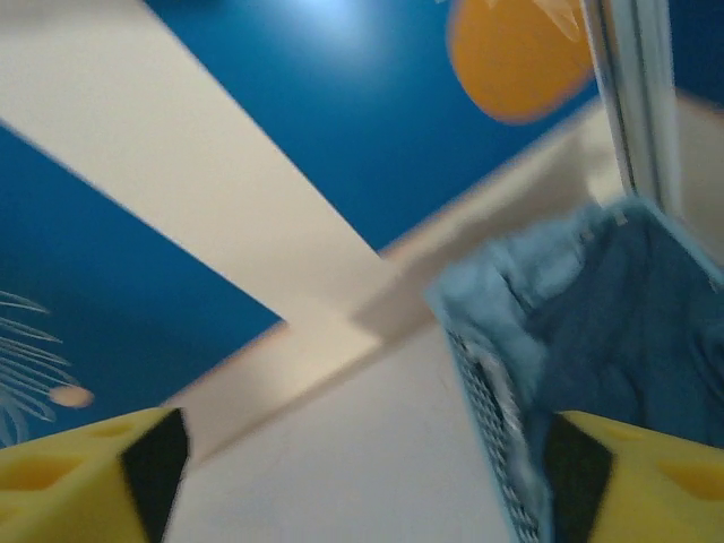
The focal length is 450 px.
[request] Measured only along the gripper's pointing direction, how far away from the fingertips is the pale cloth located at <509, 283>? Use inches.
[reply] About 11.6 in
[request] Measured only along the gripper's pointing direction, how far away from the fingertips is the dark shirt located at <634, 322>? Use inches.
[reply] About 9.1 in
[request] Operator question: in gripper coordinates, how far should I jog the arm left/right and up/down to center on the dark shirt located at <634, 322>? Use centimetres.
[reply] 21.6 cm right and 12.3 cm down
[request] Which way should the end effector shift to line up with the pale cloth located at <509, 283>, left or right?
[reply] Right
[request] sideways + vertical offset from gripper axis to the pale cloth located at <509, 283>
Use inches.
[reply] 5.3 in right and 4.8 in down
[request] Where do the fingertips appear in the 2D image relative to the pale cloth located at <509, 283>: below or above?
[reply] Below
